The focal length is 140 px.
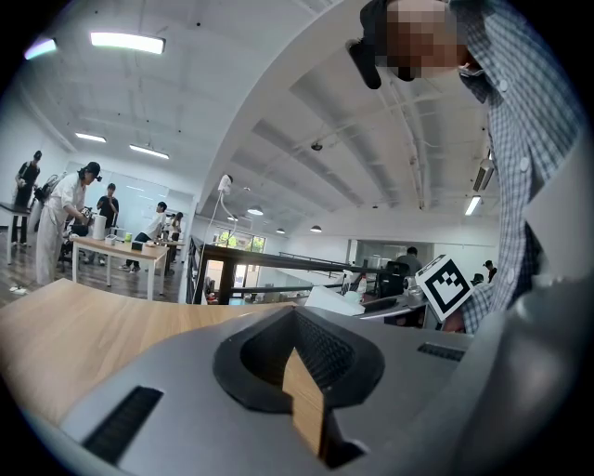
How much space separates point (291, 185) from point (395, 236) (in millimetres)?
4272

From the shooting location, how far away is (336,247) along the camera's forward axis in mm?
5658

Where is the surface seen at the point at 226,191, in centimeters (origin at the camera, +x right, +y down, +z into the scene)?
(-40.8, -27.2, 76.5)

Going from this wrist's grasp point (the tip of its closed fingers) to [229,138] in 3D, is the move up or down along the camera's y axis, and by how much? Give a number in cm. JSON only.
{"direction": "up", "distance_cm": 117.4}

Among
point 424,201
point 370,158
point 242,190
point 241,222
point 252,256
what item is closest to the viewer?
point 252,256

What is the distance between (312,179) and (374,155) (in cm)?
208.5

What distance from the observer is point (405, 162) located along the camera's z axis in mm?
2655

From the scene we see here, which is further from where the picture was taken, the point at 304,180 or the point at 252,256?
the point at 304,180

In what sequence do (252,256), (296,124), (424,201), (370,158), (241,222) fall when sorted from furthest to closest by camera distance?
1. (241,222)
2. (424,201)
3. (370,158)
4. (296,124)
5. (252,256)

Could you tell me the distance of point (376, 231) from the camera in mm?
4984

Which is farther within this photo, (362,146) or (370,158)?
(370,158)

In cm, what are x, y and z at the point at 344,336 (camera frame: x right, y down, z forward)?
(2.7, 5.4, 6.5)

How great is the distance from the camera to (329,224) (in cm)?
602.1

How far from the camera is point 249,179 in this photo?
4.827m

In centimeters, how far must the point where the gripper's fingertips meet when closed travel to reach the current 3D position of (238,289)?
83.5

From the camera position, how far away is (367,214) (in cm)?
530.1

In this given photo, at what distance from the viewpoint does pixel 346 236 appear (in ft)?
18.174

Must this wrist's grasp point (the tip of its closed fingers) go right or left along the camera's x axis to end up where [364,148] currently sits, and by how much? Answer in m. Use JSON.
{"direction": "right", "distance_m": 1.583}

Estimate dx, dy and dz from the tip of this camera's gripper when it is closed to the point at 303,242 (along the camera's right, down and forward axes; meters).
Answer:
(0.385, 0.162, 6.296)

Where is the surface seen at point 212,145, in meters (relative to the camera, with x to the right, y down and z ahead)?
(-2.266, -2.506, 3.078)

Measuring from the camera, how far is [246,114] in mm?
989

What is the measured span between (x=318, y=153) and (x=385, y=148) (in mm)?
1630

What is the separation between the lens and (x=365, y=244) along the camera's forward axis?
18.296 ft

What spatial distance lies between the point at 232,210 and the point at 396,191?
22.370ft

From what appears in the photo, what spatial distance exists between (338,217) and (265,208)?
129.50 inches

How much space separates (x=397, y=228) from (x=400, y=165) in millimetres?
2548

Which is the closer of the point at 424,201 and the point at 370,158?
the point at 370,158
